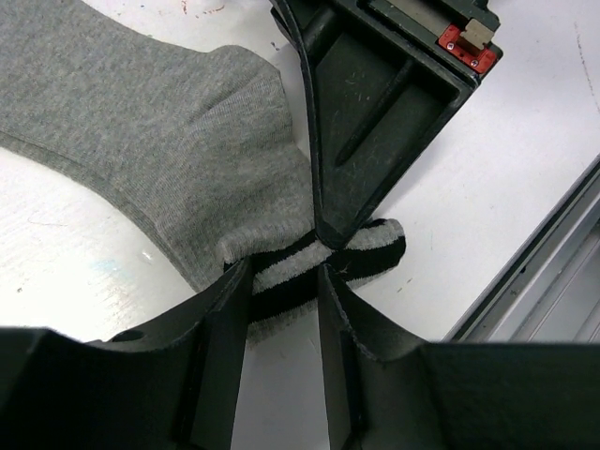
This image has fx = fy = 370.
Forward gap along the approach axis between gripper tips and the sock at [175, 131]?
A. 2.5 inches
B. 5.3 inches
A
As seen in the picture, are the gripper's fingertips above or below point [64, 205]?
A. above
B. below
B
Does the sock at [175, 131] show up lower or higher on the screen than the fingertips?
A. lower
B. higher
B
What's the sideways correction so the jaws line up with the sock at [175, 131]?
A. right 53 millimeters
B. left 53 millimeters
B
